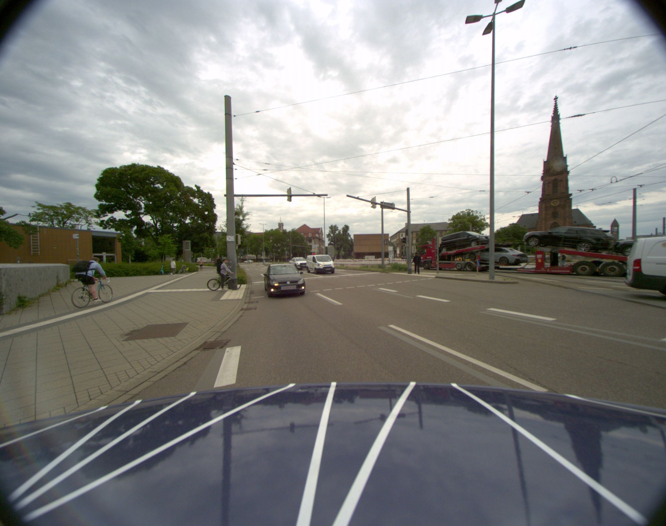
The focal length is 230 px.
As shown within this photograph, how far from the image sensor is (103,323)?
635 centimetres

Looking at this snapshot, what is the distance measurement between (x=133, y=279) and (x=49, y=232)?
1327 cm

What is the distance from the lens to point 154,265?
85.4 feet

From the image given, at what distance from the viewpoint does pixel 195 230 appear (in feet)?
150

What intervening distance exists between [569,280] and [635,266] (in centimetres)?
816

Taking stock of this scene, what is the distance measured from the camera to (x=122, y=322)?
651cm

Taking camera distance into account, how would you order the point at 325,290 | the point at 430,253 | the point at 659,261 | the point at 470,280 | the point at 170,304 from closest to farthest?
the point at 659,261, the point at 170,304, the point at 325,290, the point at 470,280, the point at 430,253

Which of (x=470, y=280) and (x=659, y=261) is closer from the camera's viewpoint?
(x=659, y=261)

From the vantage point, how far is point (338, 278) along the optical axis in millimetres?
19263

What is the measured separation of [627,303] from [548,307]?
2.57m

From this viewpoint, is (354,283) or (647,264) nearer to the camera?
(647,264)

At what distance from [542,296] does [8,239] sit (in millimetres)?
36190

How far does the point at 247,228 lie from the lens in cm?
2223

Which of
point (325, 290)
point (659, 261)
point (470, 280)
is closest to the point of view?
point (659, 261)

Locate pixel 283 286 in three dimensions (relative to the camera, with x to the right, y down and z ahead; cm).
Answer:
(-217, 89, 992)

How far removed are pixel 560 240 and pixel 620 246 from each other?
11.9m

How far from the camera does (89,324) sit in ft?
20.6

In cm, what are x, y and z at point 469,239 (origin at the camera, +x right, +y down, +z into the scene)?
(1286, -249, 2226)

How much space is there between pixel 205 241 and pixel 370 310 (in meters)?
47.9

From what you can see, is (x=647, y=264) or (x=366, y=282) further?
(x=366, y=282)

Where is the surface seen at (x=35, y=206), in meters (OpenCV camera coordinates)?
(-69.22, -13.57, 54.08)

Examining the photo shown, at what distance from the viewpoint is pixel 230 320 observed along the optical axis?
707 centimetres

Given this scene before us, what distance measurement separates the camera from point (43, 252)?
23828mm
